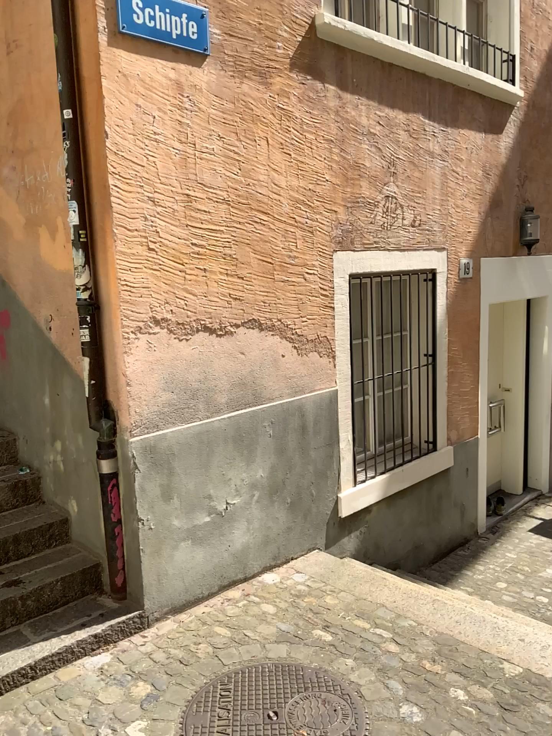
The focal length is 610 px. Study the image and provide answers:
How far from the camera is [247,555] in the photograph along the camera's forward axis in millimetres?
3518

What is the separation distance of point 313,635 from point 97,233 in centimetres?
214

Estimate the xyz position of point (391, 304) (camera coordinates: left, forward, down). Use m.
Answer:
(-0.89, 4.77, -0.48)

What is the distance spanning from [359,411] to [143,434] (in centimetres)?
209

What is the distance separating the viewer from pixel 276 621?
119 inches

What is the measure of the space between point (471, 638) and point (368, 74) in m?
3.34

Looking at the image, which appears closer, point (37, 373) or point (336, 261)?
point (37, 373)

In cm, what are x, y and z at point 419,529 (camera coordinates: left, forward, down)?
(-113, 484, 129)

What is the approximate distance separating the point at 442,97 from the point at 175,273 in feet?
9.15

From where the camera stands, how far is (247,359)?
3.41 metres

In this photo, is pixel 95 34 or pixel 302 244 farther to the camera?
pixel 302 244

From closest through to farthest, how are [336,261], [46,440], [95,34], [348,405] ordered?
[95,34], [46,440], [336,261], [348,405]

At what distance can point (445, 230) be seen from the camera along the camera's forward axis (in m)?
4.78

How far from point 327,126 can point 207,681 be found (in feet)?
10.0

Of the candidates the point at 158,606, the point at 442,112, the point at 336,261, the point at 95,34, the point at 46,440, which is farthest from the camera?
the point at 442,112

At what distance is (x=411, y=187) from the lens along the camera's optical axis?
441 centimetres

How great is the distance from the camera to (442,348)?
4879 mm

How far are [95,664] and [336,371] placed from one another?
2.13 meters

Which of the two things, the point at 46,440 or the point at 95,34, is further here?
the point at 46,440

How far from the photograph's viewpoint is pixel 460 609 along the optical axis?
301 centimetres

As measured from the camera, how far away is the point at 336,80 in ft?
12.2

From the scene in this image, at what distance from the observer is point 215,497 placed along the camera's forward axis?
3318 millimetres

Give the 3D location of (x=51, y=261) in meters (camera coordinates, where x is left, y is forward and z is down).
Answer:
(1.18, 3.21, -0.55)
